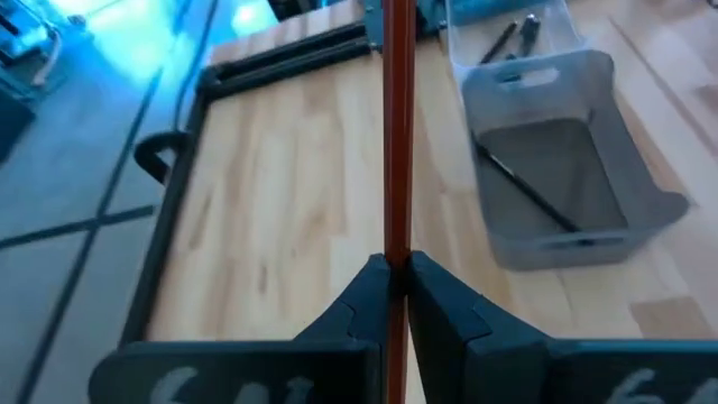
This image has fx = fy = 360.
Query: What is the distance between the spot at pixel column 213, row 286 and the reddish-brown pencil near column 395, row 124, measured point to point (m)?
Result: 0.403 metres.
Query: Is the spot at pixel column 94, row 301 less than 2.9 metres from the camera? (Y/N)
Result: Y.
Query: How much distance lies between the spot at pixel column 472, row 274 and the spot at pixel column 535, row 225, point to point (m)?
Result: 0.079 metres.
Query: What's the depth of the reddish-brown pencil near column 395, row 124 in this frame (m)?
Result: 0.090 metres.
